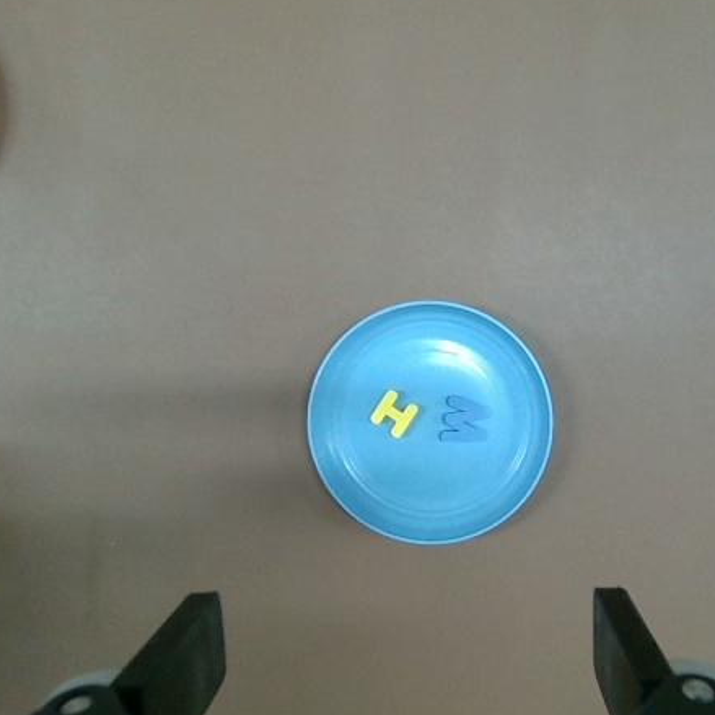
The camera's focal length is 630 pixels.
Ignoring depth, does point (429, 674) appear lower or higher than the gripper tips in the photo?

lower

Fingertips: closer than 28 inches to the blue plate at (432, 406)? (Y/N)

Y

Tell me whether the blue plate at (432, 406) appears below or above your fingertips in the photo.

above

